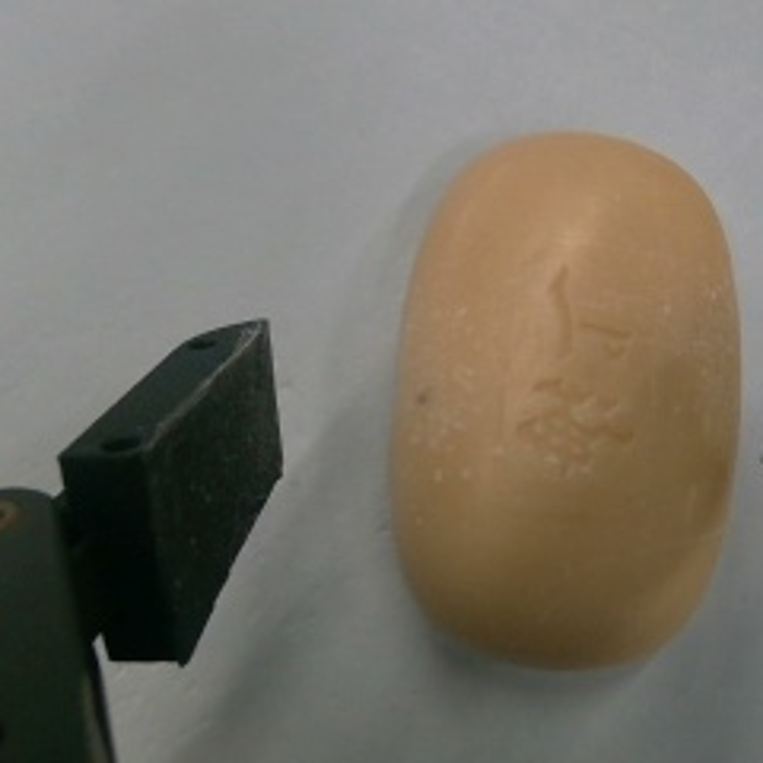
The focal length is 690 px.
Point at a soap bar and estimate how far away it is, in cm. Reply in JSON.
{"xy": [564, 395], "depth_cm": 10.5}
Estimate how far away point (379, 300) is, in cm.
13.6
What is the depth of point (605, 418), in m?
0.104
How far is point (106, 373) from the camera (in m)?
0.131
